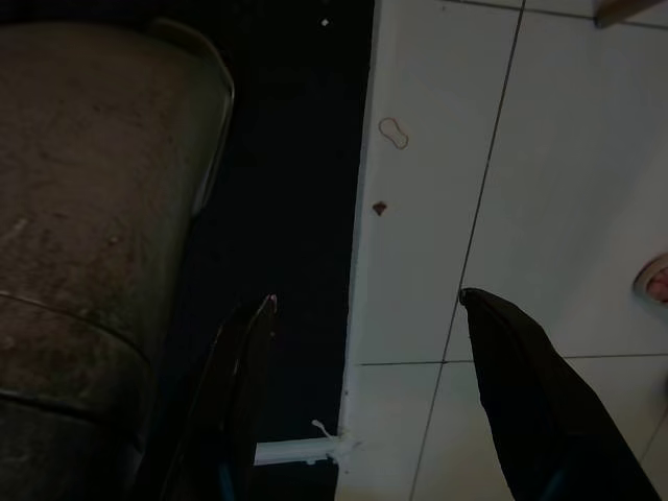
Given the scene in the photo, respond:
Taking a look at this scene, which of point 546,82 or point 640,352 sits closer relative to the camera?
point 546,82

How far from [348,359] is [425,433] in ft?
0.846

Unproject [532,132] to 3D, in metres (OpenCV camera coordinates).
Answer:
(0.301, -0.172, 0.639)

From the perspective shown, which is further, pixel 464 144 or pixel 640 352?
pixel 640 352

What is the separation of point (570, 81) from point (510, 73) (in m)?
0.095

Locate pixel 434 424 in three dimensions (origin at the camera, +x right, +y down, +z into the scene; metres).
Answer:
(0.203, 0.362, 0.854)

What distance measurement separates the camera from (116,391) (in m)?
0.080

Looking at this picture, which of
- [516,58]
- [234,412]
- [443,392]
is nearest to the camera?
[234,412]

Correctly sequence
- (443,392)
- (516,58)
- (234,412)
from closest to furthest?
(234,412) → (516,58) → (443,392)

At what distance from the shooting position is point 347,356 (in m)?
0.760

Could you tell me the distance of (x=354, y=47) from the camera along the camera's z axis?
0.556 metres

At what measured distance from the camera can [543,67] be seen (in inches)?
23.66

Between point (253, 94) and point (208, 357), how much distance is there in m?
0.536

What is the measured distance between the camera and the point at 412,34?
56.0 centimetres

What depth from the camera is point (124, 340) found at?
0.083 metres

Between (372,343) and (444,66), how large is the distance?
467 mm

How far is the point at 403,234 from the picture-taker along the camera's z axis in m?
0.681

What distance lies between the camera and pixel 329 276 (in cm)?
69.3

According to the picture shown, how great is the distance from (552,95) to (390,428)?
0.659 metres

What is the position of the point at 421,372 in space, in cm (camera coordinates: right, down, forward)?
(16.4, 24.0, 80.1)

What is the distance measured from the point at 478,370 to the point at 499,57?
598 millimetres

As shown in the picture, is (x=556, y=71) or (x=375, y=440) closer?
(x=556, y=71)

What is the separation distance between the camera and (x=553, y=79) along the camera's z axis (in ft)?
2.000
